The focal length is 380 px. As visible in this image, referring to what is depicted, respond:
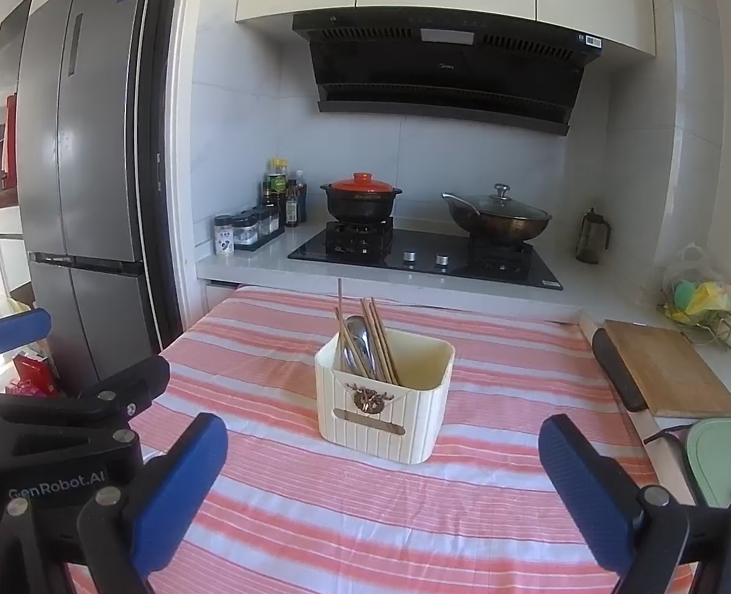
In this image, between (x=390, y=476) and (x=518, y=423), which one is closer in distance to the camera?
(x=390, y=476)

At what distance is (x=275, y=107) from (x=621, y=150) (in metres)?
1.278

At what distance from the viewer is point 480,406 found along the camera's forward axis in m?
0.565

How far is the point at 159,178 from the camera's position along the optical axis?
83.6 cm

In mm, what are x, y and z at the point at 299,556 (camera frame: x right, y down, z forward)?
(-72, 272, 326)

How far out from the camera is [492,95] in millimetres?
1062

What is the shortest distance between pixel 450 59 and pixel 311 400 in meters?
1.067

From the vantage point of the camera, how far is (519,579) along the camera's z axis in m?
0.290

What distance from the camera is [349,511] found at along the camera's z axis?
0.387m

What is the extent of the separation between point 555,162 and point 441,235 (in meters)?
0.526

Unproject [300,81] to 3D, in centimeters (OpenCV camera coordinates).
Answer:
(-25.8, -83.8, 128.7)

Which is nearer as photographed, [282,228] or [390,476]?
[390,476]

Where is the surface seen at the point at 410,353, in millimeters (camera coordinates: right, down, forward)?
(64, 81, 533)

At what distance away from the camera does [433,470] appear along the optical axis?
0.448m

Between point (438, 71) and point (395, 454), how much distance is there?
1.115 meters

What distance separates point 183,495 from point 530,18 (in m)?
1.151

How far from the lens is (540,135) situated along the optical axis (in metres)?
1.184

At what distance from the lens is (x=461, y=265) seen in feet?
3.375

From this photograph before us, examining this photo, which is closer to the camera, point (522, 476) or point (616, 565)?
point (616, 565)

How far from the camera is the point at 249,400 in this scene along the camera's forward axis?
0.561 metres

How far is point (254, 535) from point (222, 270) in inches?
30.39

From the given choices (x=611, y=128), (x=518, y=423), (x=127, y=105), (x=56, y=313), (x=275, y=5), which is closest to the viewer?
(x=518, y=423)

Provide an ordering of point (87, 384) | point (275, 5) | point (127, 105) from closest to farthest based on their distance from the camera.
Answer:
point (127, 105)
point (275, 5)
point (87, 384)
